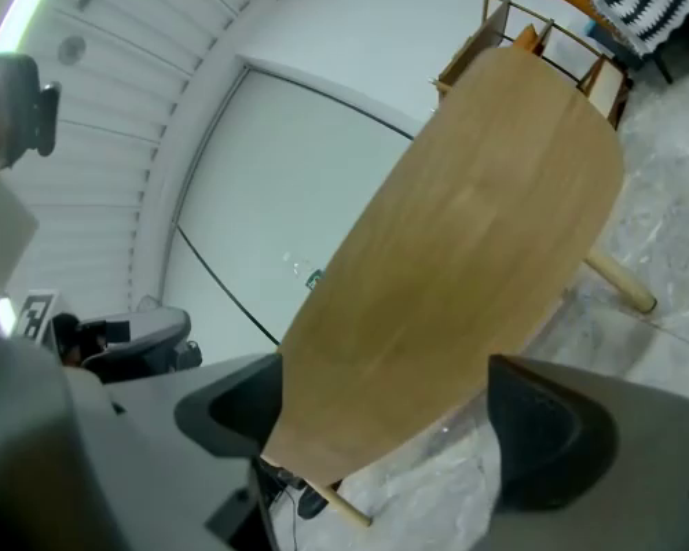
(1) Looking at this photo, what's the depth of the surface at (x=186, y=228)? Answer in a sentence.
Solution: In camera coordinates, the surface at (x=186, y=228) has a depth of 1.94 m.
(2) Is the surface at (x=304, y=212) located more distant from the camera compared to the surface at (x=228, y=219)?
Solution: no
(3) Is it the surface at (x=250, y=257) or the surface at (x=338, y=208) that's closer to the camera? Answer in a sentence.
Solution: Measured from the camera, the closer of the surface at (x=250, y=257) and the surface at (x=338, y=208) is the surface at (x=338, y=208).
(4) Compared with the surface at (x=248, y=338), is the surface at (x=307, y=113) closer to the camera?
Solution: yes
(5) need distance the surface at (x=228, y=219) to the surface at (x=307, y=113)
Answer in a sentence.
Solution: Going straight from the surface at (x=228, y=219) to the surface at (x=307, y=113) covers 1.07 m.
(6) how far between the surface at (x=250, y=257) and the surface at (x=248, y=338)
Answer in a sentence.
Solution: The surface at (x=250, y=257) and the surface at (x=248, y=338) are 0.73 m apart.
